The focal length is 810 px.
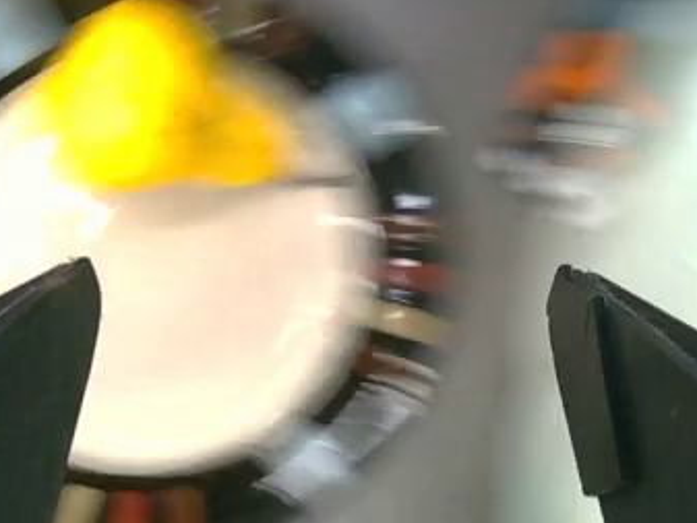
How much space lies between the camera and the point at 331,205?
0.331 metres

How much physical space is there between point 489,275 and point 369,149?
3.40 inches

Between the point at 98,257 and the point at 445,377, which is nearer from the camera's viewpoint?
the point at 98,257

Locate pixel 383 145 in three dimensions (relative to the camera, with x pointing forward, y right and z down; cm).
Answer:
(32.5, 1.4, -4.7)

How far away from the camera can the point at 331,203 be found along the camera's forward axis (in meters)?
0.331

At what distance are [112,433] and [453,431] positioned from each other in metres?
0.147

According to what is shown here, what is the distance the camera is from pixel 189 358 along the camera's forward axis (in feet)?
1.059

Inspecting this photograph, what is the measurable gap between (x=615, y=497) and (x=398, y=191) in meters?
0.222

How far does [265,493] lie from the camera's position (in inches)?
12.77

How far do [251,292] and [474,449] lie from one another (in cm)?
12.7

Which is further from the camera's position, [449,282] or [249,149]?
[449,282]

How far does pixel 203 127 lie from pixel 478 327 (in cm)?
15.7

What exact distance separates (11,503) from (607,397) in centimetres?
8.8

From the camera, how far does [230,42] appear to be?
12.22 inches

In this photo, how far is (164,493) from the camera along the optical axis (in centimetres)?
31.6

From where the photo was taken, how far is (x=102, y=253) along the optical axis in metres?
0.312

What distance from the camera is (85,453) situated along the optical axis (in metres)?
0.311

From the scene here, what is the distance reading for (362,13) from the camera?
13.60 inches

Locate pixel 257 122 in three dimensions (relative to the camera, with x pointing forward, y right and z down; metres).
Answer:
(0.310, -0.035, -0.054)

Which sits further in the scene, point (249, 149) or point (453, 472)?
point (453, 472)

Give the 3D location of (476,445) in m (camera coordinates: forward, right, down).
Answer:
(0.371, 0.057, 0.082)
